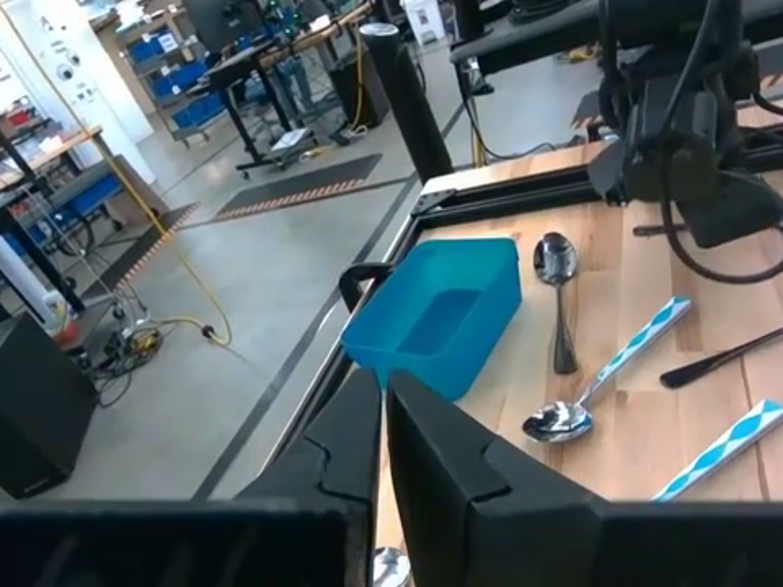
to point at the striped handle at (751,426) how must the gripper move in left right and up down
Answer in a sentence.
For the TCP to aim directly at the striped handle at (751,426), the required in-plane correction is 0.265 m right and 0.143 m down.
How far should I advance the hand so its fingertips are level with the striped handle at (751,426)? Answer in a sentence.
Measured along the approach axis, the fingertips are short of the striped handle at (751,426) by 0.201 m.
